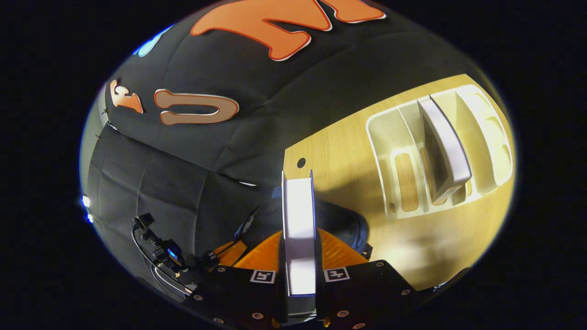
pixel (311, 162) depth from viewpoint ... 639 mm.
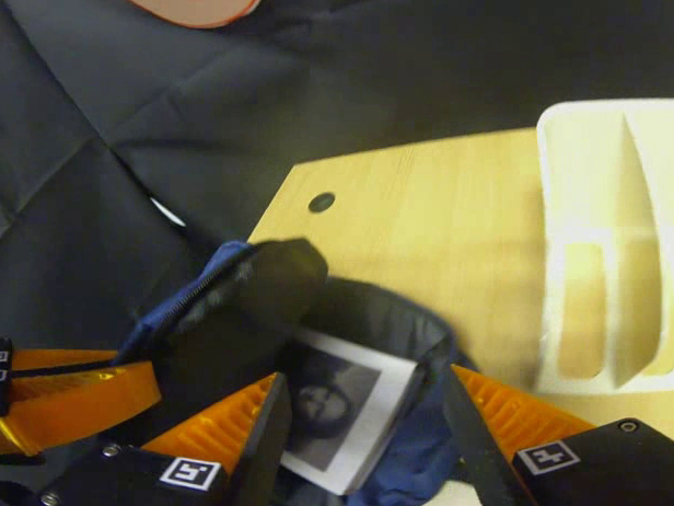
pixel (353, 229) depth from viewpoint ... 536 mm.
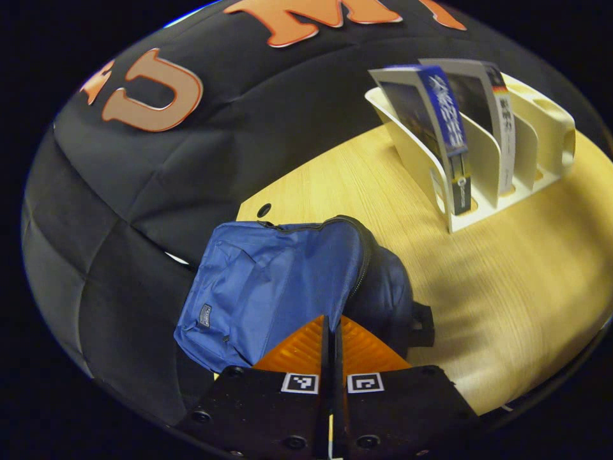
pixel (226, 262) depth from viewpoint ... 368 mm.
